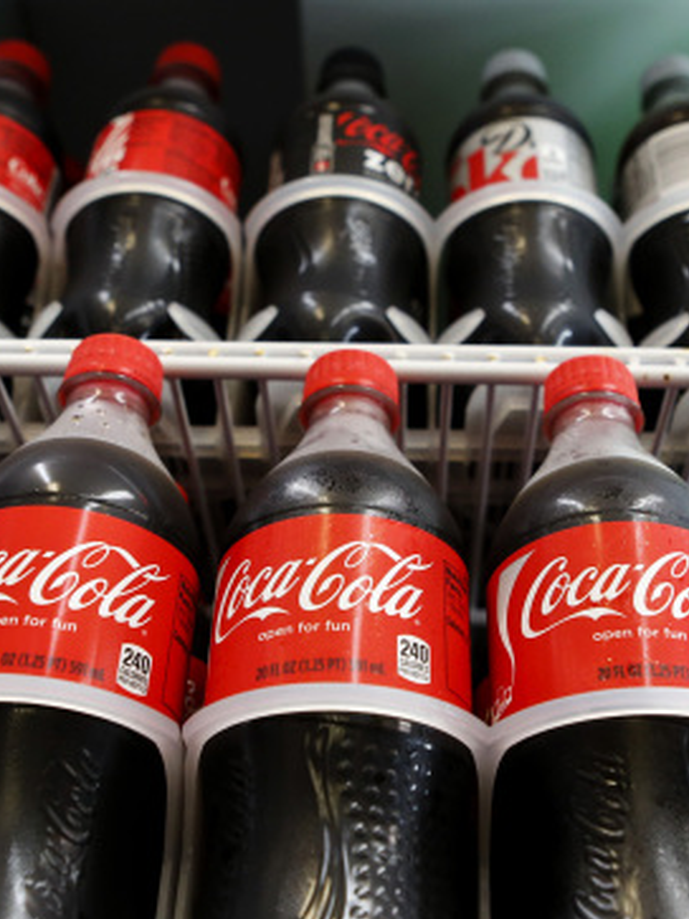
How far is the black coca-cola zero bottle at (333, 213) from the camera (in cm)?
46.2
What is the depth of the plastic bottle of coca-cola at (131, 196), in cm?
46.0
